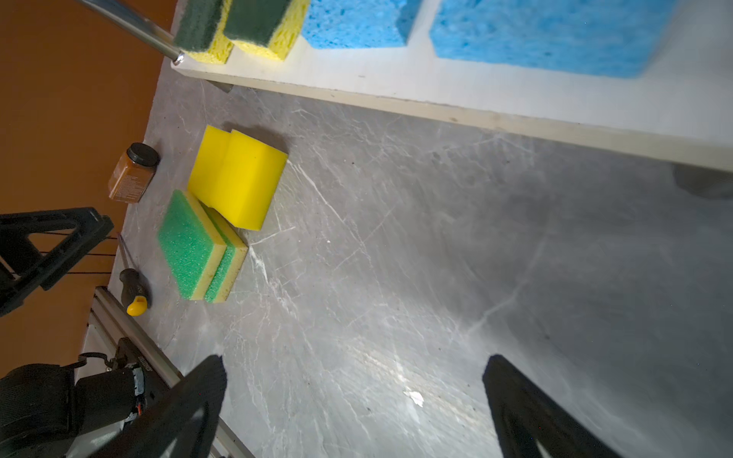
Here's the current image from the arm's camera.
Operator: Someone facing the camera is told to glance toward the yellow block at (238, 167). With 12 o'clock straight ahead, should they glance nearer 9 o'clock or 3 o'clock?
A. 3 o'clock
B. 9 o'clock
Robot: A
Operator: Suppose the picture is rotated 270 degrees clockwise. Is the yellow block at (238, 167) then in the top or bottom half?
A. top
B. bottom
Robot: B
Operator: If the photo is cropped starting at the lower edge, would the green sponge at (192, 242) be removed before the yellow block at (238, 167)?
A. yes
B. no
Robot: A
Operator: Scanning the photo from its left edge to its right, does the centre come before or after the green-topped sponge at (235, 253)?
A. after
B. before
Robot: A
